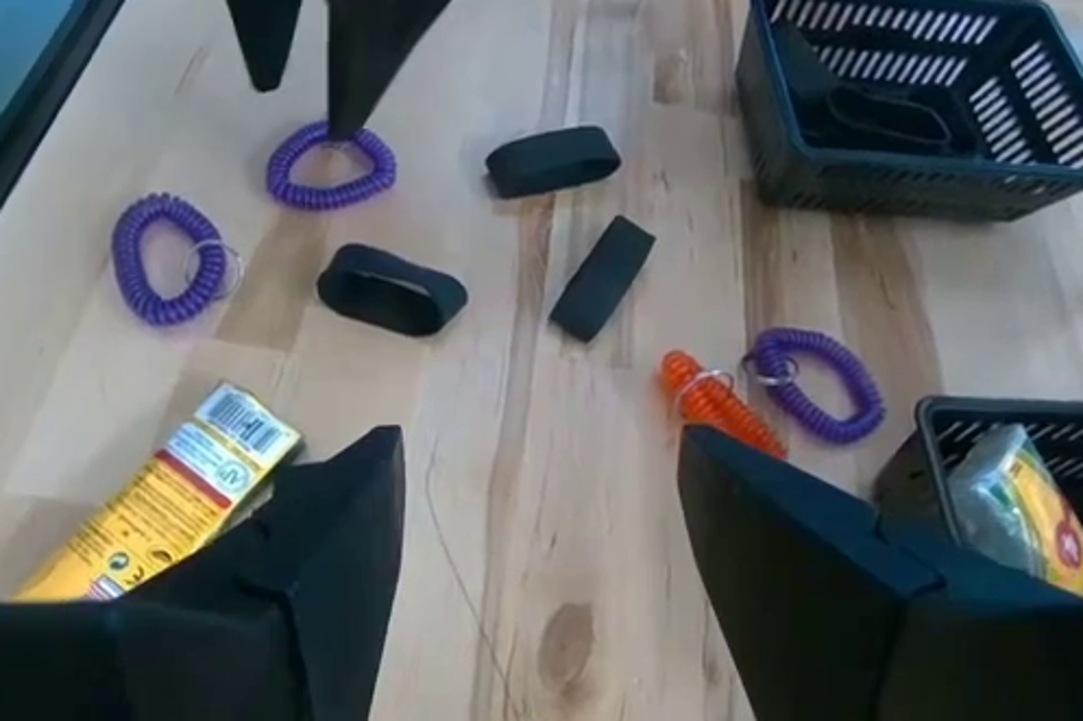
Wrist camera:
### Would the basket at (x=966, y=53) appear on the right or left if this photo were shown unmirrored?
Right

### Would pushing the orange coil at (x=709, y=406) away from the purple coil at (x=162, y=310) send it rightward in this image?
Yes

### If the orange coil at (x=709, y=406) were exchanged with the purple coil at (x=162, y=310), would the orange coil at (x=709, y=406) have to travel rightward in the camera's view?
No

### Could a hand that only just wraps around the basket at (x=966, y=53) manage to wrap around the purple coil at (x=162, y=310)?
Yes

